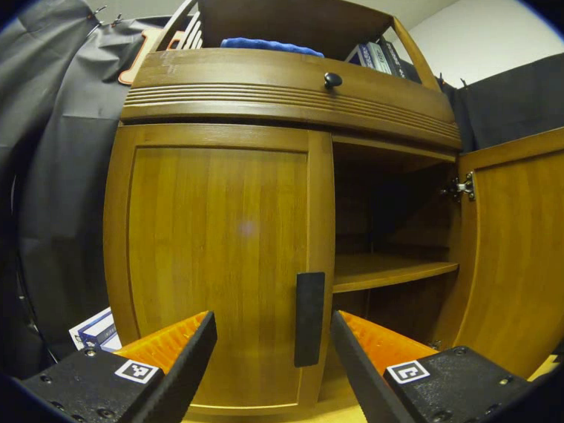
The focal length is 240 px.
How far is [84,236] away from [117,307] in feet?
1.342

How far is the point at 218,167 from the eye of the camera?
217mm

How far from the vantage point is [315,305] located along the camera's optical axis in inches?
9.00

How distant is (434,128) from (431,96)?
3.11 inches

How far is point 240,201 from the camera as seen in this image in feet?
0.731

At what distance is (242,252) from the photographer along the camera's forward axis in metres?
0.223

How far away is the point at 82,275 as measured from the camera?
429mm

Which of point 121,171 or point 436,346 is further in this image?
point 436,346

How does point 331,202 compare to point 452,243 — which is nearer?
point 331,202

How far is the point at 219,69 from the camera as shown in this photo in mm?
219

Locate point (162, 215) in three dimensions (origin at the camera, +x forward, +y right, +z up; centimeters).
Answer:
(20.4, -11.3, -0.5)

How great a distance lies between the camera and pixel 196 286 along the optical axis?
8.29 inches

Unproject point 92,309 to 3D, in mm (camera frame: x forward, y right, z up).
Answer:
(439, -516, -311)

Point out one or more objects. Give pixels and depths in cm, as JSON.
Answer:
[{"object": "round knob", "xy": [332, 79], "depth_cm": 23.5}, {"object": "blue cloth", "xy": [269, 45], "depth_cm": 26.0}, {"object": "wooden shoe cabinet", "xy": [283, 92], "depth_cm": 23.4}, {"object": "inner shelf", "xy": [387, 270], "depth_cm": 33.9}, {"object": "dark vertical handle", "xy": [309, 318], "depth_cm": 22.7}]

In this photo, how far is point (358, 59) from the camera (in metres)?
0.467

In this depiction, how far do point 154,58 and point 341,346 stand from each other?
0.372 metres

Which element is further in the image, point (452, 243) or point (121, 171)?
point (452, 243)

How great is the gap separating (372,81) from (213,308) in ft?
1.238
